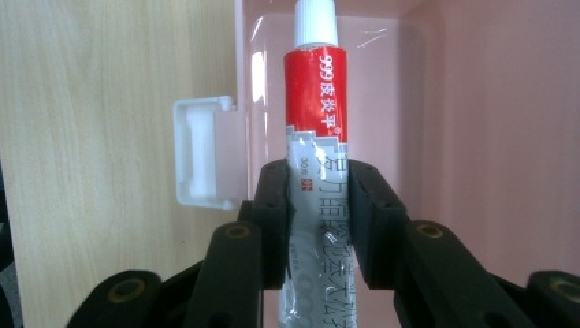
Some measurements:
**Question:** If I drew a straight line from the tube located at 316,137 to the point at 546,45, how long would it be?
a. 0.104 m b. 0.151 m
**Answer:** b.

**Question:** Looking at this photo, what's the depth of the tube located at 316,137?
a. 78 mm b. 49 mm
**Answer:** a.

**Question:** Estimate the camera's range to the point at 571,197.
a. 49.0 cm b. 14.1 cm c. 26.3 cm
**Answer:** b.

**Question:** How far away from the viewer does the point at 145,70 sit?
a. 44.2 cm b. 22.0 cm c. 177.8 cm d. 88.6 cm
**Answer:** b.

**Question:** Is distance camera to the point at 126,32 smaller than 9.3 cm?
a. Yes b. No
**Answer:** b.

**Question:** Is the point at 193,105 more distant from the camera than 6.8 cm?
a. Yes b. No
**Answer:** a.

